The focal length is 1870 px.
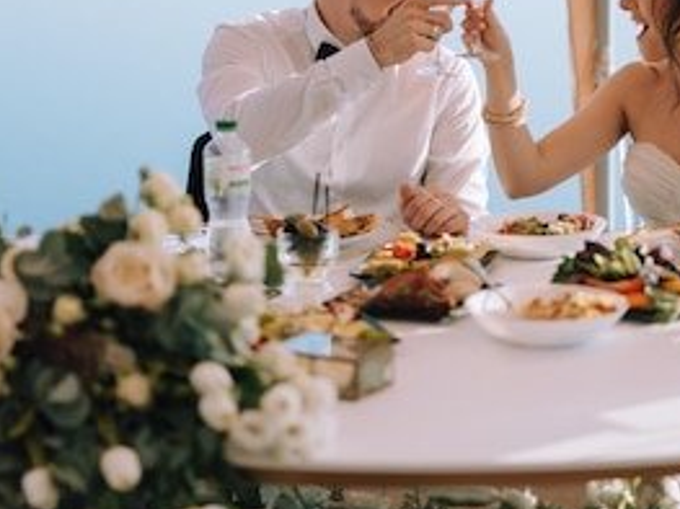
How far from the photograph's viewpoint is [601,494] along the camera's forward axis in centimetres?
260

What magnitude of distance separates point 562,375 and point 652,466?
0.28 m

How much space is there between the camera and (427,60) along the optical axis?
3099mm

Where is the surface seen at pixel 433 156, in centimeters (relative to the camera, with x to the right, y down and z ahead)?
(19, -20, 375)

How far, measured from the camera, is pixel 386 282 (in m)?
2.47

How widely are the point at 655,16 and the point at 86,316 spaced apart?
176cm

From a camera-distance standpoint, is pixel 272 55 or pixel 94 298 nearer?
pixel 94 298

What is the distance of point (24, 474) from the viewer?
194cm

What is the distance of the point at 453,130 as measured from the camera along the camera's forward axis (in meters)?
3.75

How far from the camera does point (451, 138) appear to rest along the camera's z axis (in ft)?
12.3

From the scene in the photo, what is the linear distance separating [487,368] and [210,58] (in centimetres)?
167

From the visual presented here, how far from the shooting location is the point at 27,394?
195 centimetres

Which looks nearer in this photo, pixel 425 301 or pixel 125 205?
pixel 125 205

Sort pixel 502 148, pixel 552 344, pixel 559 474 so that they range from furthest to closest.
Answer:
pixel 502 148 > pixel 552 344 > pixel 559 474

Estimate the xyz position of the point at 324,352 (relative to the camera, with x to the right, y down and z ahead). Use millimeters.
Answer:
(-17, 111, 2133)

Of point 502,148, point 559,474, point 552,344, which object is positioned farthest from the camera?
point 502,148

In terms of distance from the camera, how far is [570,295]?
2290 millimetres

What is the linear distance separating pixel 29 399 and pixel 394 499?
0.89 meters

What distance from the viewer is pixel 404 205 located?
3.00 meters

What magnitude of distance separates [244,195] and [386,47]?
2.48ft

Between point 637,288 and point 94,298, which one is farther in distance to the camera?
point 637,288

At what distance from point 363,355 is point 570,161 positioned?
1.52 m

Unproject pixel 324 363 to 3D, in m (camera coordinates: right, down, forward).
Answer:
(-0.02, 0.12, 2.11)
